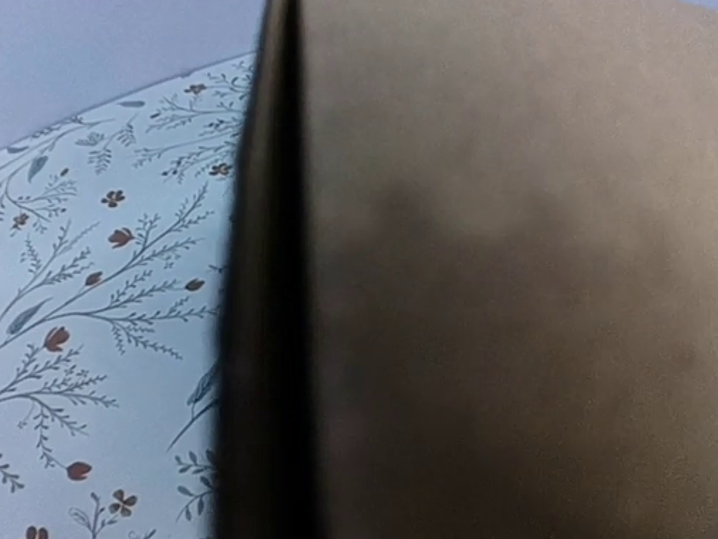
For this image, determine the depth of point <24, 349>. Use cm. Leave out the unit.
20.9
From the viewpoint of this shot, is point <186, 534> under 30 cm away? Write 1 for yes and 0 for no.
1
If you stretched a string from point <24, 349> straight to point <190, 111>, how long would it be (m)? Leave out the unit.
0.226
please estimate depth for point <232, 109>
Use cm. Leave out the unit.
35.7
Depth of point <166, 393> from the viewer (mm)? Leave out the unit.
201
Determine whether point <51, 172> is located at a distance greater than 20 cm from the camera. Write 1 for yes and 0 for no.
1
